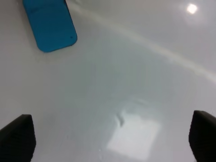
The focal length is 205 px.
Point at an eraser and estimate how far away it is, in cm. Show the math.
Pixel: (50, 24)
Endpoints: (31, 28), (69, 15)
Size in the image = √((69 - 31)² + (28 - 15)²) = 40 px
Real size ≈ 5.3 cm
Depth = focal length · real size / size in the image = 205 · 5.3 / 40 = 27.2 cm
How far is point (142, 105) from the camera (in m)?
0.320
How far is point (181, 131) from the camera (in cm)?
33.0
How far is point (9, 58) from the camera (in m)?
0.292
